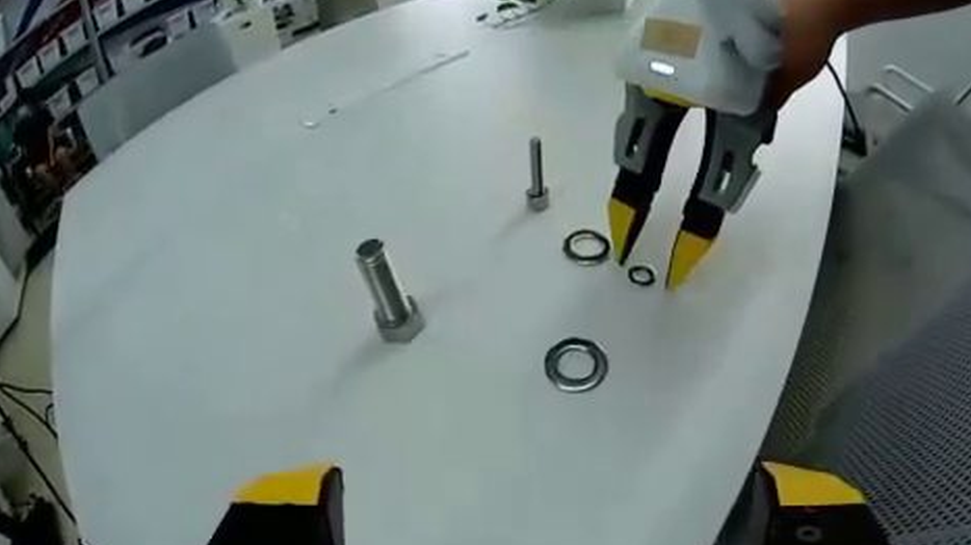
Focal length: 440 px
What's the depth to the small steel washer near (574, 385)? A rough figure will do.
0.24 m.

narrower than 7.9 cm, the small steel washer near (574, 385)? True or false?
True.

